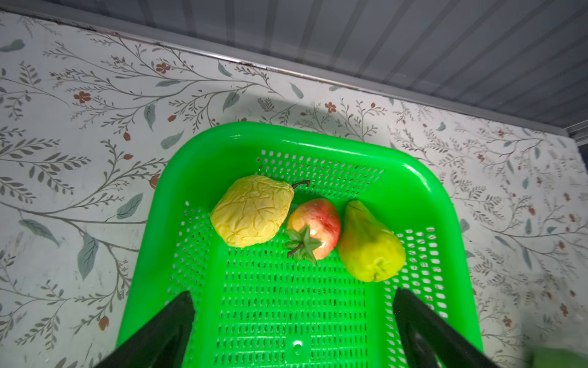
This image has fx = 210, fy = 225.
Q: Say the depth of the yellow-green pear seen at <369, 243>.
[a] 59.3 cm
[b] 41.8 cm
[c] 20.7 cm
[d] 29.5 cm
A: c
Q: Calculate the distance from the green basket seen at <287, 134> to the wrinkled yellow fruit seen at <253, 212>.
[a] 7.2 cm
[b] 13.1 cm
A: a
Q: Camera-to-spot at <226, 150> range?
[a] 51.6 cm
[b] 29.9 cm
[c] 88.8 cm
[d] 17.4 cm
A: d
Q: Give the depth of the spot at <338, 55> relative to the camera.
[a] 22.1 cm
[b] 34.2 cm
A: b
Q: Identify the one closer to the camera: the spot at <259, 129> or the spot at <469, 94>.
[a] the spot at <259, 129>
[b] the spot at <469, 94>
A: a
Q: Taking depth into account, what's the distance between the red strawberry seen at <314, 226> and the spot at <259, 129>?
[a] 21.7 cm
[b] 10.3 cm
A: b
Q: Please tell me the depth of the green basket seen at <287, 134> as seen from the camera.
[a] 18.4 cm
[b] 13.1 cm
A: a
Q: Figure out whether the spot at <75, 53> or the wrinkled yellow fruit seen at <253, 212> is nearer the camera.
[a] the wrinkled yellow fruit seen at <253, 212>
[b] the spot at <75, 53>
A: a
